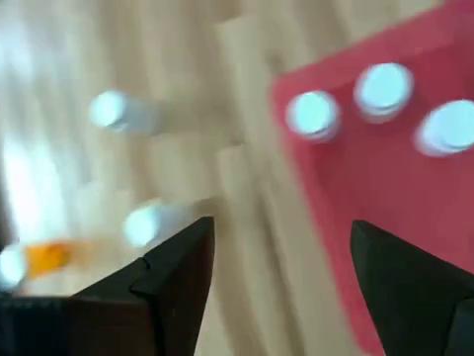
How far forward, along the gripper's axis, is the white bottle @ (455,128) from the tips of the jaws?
14.1 cm.

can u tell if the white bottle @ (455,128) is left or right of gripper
Right.

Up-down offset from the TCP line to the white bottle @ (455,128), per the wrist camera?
1.1 cm up.

